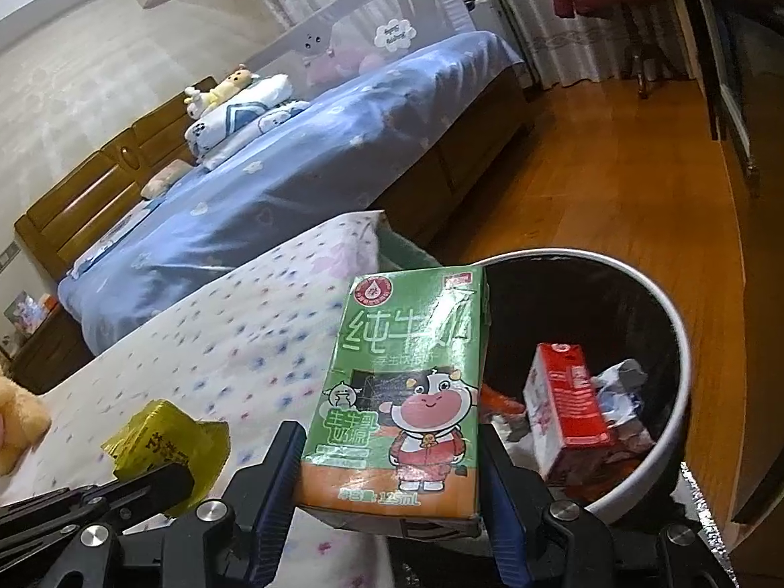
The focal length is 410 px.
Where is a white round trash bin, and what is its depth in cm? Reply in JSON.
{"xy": [667, 435], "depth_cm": 13.3}
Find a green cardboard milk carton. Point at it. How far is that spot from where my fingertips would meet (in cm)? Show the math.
Where the fingertips would meet: pixel (386, 438), depth ~ 12.9 cm
Green cardboard milk carton: pixel (409, 394), depth ~ 10.7 cm
Ahead = object depth - fingertip depth = 10.7 - 12.9 = -2.2 cm
Right of the fingertips ~ 0.6 cm
Down from the fingertips ~ -1.8 cm
Total distance = sqrt(ahead**2 + right**2 + down**2) = sqrt((-2.2)**2 + 0.6**2 + (-1.8)**2) = 2.9 cm
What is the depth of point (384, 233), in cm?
45.3
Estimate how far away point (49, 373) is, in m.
1.642
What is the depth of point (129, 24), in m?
1.819
